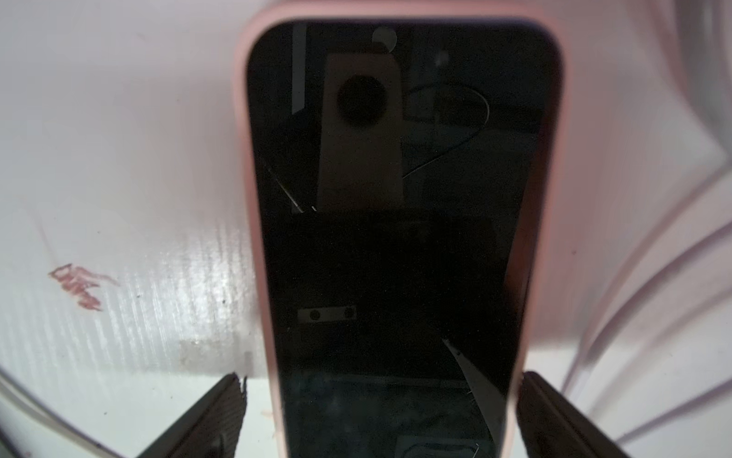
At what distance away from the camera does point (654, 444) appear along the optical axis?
12.3 cm

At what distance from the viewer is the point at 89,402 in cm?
10.8

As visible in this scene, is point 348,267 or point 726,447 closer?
point 348,267

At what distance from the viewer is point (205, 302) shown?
9.7 cm

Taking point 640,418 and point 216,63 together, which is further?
point 640,418

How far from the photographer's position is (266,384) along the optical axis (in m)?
0.11

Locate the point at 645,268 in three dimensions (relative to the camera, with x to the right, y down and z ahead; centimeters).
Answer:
(9.0, 1.2, 9.7)

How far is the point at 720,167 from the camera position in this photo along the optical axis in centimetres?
8.6

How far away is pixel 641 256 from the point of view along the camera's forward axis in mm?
96

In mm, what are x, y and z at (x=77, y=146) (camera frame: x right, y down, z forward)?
(-74, -20, 81)

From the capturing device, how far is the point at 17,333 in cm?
9.8

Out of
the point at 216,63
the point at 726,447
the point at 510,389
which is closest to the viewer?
the point at 216,63

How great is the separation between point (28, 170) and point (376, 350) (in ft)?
0.34

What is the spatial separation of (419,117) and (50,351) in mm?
130

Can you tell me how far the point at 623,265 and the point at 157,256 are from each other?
0.14 meters

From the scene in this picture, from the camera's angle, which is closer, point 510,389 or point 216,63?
point 216,63

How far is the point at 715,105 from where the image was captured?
80 millimetres

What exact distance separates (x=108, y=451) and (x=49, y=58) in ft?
0.39

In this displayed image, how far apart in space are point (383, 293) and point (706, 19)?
0.11 m

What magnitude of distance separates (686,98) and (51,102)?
0.16 metres

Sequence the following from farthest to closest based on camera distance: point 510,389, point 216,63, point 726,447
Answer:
point 726,447, point 510,389, point 216,63

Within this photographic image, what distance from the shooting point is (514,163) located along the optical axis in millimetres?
82

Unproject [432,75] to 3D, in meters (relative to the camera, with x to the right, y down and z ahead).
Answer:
(0.016, -0.035, 0.074)
